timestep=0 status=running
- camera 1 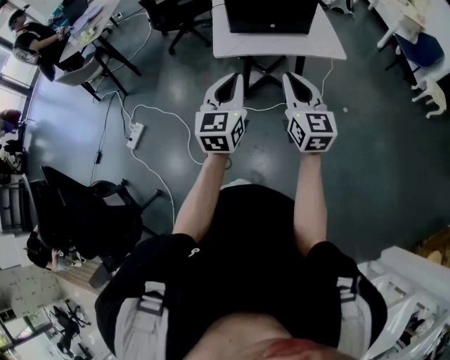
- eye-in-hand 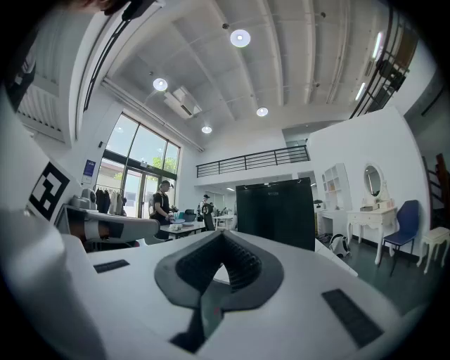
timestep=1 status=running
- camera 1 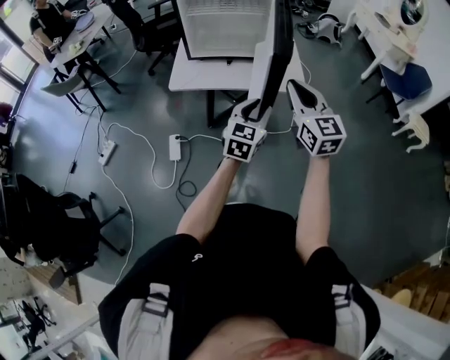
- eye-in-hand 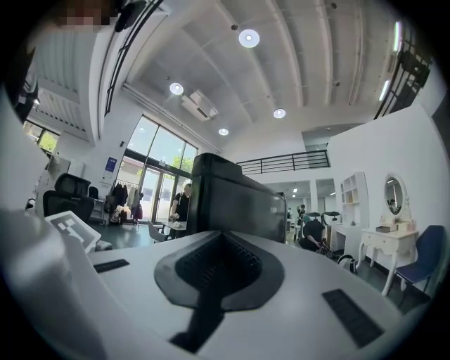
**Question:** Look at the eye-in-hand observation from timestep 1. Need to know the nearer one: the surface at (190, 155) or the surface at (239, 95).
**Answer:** surface at (239, 95)

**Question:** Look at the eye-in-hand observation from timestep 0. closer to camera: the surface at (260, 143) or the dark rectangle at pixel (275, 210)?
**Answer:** dark rectangle at pixel (275, 210)

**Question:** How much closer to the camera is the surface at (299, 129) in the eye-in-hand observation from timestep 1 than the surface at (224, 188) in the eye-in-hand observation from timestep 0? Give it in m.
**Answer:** 2.23

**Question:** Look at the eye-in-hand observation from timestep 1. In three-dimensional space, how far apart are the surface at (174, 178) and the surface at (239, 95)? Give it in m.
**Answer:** 4.94

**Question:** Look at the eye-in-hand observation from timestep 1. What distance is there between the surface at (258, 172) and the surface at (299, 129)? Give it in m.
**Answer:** 2.92

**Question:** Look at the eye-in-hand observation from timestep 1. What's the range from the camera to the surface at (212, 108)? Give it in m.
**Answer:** 4.36

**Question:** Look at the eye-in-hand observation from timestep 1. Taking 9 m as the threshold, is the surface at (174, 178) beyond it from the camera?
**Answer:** No.

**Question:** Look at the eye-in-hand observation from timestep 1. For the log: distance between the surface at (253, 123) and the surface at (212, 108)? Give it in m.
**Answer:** 2.50

